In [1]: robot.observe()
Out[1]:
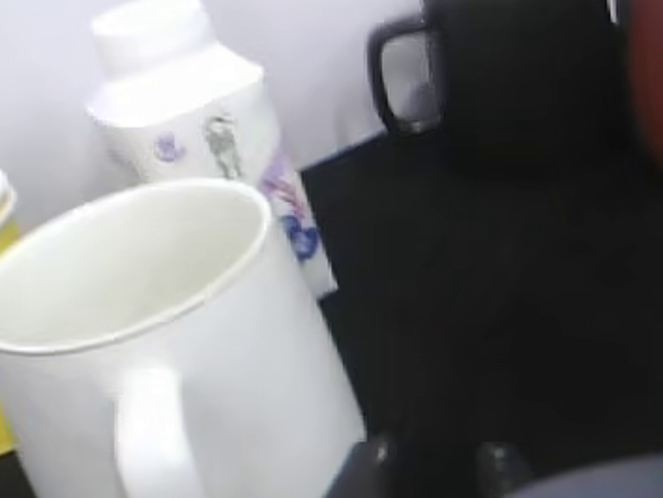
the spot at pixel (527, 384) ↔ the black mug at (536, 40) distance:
16.8 cm
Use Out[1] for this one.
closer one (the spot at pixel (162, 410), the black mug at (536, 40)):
the spot at pixel (162, 410)
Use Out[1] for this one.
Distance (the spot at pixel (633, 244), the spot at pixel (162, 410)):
20.7 cm
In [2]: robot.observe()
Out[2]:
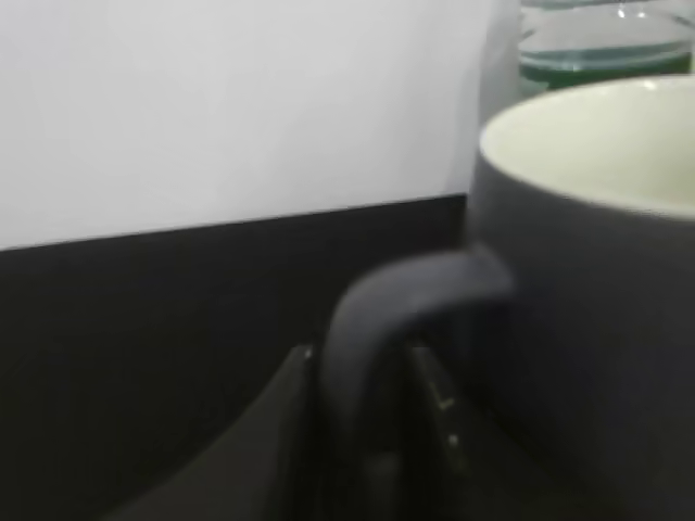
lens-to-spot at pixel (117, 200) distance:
30.1 cm
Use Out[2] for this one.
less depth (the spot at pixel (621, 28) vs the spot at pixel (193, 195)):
the spot at pixel (621, 28)
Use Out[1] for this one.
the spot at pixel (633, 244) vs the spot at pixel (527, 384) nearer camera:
the spot at pixel (527, 384)
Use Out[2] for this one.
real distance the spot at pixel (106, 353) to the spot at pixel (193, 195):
11.8 cm
